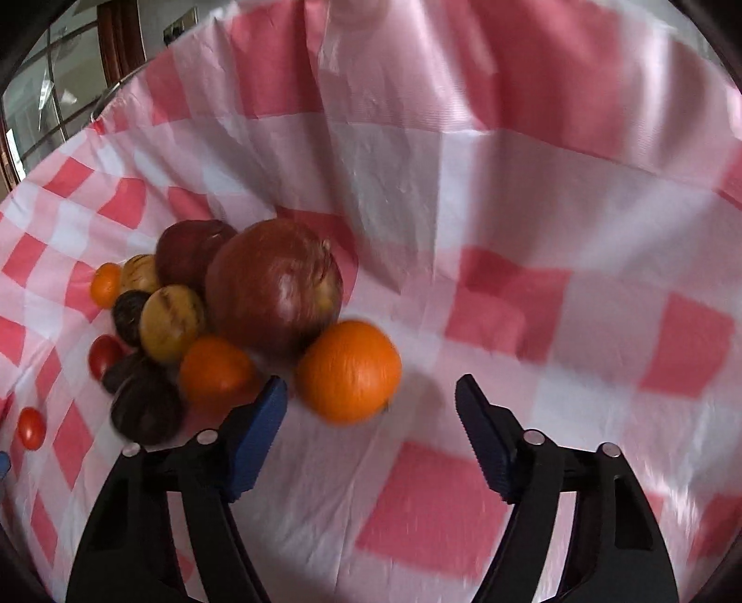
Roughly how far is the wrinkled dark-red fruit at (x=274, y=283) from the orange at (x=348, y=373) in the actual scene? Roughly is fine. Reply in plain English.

Roughly 4 cm in a straight line.

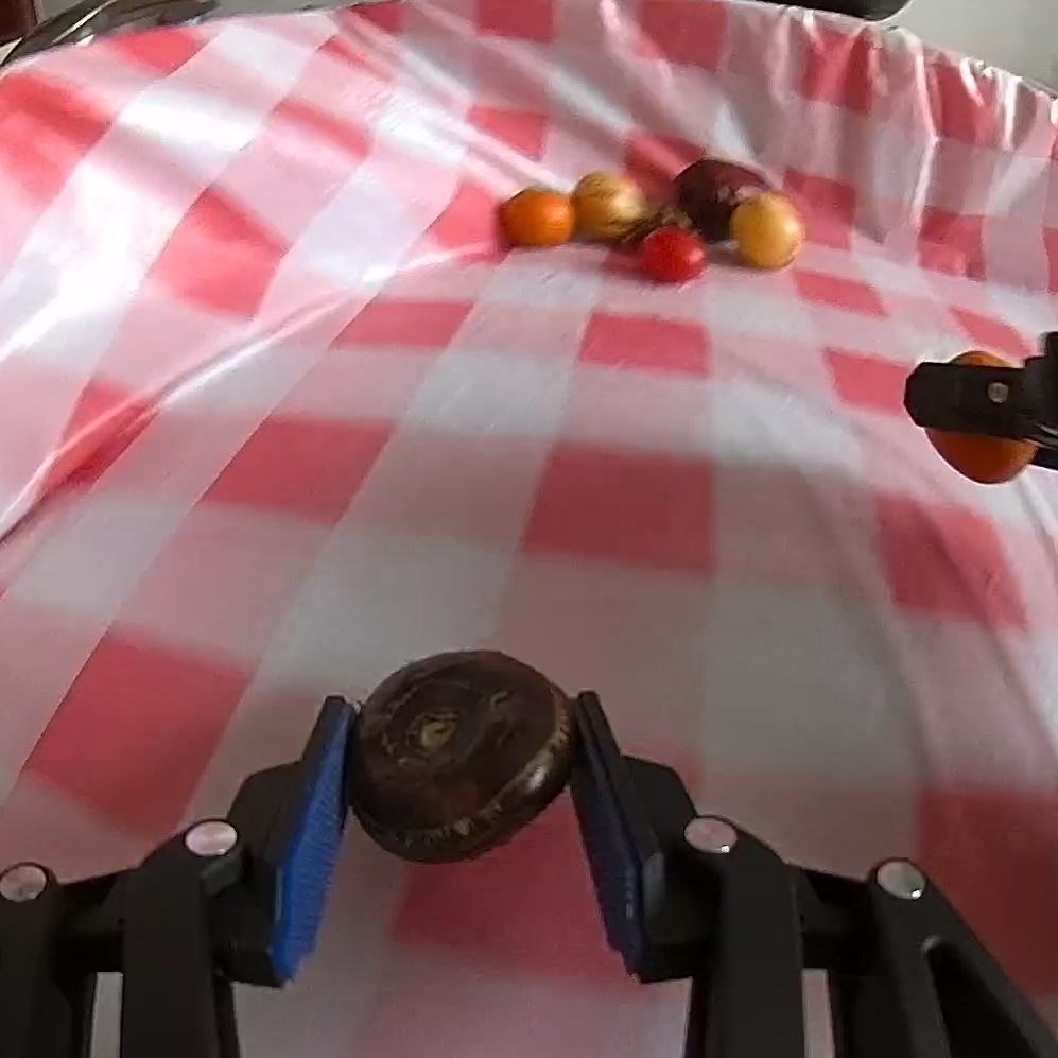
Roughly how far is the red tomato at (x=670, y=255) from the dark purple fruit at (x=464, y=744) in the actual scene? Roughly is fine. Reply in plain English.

Roughly 29 cm in a straight line.

